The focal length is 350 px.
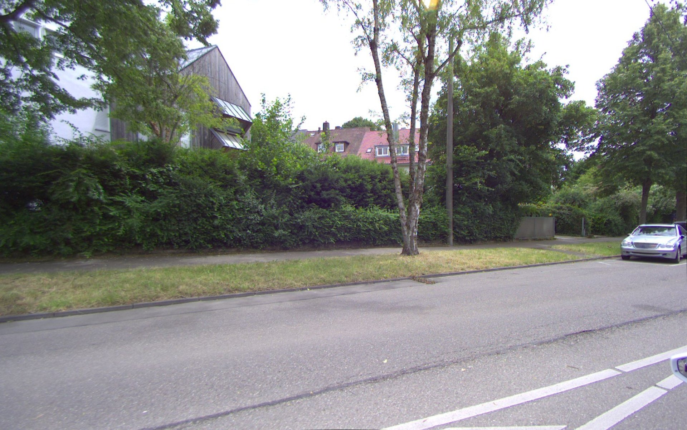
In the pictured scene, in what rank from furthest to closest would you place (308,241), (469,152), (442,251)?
(469,152) > (308,241) > (442,251)

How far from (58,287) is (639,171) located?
24609 mm

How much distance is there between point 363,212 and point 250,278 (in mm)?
7111

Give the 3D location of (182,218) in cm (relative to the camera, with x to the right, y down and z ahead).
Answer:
(-481, 1, 1035)

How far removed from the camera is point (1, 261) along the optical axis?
864 cm

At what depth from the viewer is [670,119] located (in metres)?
17.4

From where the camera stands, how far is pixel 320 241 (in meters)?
13.1

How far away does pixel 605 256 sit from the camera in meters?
14.1

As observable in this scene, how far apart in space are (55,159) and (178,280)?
5.35 meters

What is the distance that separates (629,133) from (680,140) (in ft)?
8.01

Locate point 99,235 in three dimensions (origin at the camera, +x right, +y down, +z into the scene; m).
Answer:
(-6.70, 0.46, 9.56)

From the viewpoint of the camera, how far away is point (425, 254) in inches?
433

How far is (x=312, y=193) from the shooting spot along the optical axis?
13.4 metres

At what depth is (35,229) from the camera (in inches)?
353

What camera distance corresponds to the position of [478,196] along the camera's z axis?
1699cm

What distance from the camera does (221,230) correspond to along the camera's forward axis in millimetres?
10996

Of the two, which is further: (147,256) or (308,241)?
(308,241)

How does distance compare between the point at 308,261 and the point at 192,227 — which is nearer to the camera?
the point at 308,261

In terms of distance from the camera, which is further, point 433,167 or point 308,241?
point 433,167

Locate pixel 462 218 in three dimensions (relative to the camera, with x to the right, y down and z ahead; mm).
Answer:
(5402, 57, 16337)

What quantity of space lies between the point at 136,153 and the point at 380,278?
8002 mm

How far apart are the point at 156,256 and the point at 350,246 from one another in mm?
6566

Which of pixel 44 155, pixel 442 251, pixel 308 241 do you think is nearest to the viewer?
pixel 44 155
